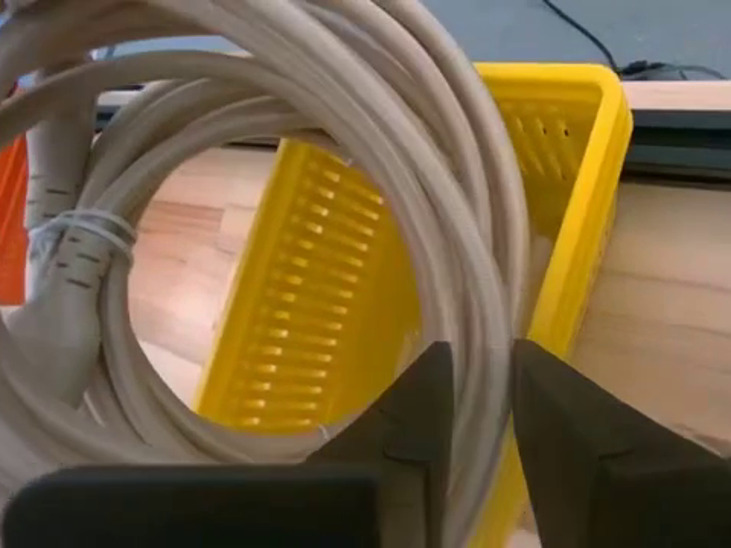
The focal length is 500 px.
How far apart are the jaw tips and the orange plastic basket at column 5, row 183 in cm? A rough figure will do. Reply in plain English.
37 cm away.
